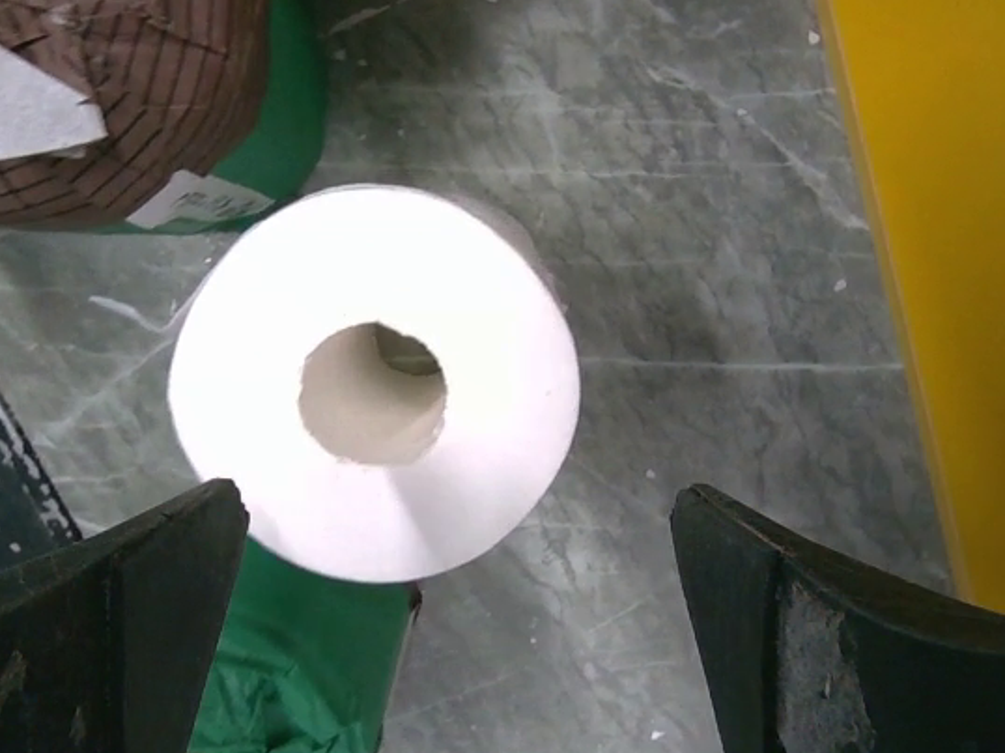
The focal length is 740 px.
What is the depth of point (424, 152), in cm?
28.5
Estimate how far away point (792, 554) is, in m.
0.103
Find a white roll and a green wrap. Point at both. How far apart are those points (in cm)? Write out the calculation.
White roll: at (378, 471), depth ≈ 19.8 cm
Green wrap: at (294, 701), depth ≈ 20.9 cm
Difference across the image ≈ 7.1 cm
Depth difference = 20.9 − 19.8 = 1.1 cm
Total distance = √(difference across the image² + depth difference²) = √(7.1² + 1.1²) = 7.2 cm
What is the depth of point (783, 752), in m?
0.100
